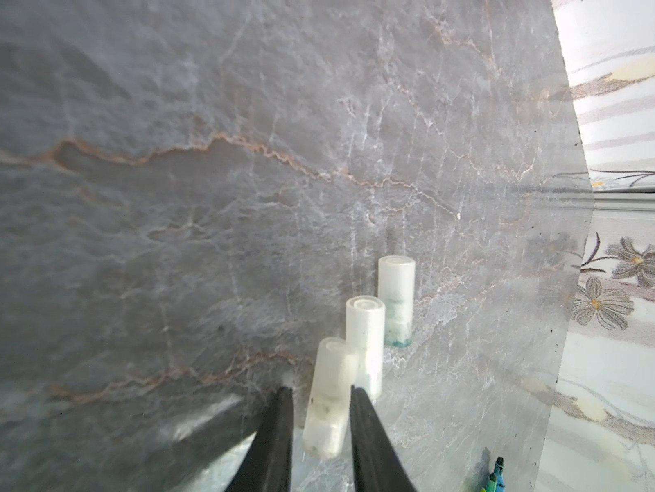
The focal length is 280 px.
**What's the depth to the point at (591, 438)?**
58.0 centimetres

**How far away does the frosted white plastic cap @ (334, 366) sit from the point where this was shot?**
9.6 centimetres

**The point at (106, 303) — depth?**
6.0 centimetres

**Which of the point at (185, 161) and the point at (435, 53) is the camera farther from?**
the point at (435, 53)

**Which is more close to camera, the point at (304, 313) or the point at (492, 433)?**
the point at (304, 313)

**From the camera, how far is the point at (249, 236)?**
8.1 centimetres

